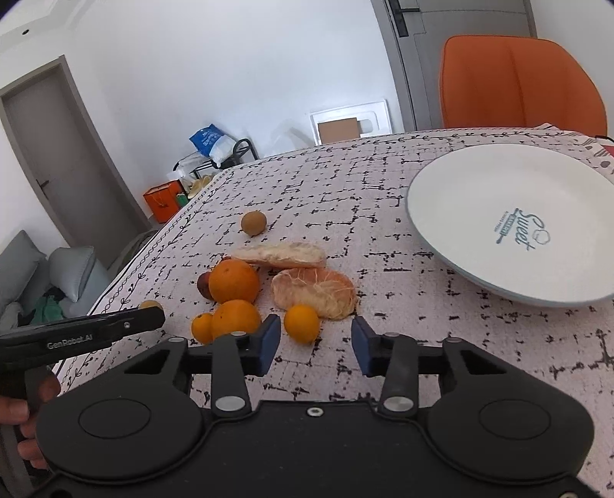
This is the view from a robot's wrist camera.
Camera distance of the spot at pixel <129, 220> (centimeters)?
237.3
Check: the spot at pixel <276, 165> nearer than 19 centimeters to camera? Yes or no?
No
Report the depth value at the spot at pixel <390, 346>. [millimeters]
92
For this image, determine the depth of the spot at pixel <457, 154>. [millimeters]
245
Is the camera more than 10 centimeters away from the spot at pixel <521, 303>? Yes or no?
Yes
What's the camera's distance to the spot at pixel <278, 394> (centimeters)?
16.2
